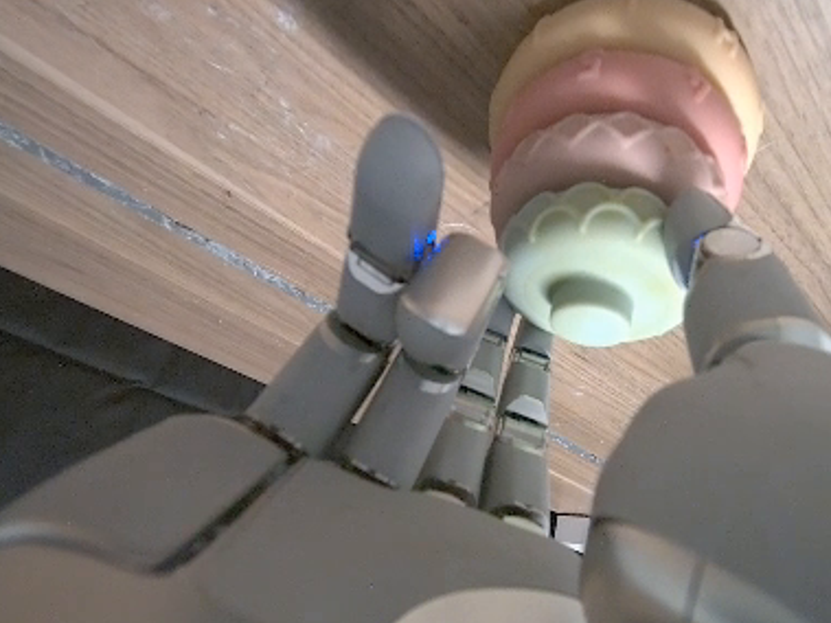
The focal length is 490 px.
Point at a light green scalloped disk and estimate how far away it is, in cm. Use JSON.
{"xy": [595, 290], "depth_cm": 13.0}
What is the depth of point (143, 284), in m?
0.40
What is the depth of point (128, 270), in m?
0.39
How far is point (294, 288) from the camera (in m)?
0.35
